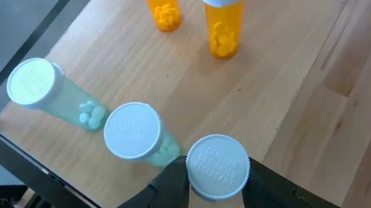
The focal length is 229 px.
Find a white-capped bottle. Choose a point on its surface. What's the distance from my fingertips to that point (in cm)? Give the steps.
Where the fingertips would meet: pixel (219, 168), depth ≈ 11.0 cm
White-capped bottle: pixel (217, 166), depth ≈ 9.3 cm
Ahead = object depth - fingertip depth = 9.3 - 11.0 = -1.7 cm
Right of the fingertips ≈ -0.2 cm
Down from the fingertips ≈ -0.3 cm
Straight-line distance = √(ahead² + right² + down²) = √((-1.7)² + (-0.2)² + (-0.3)²) = 1.7 cm
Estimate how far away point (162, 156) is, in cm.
13.2
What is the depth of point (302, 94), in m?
0.310
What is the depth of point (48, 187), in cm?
12.8
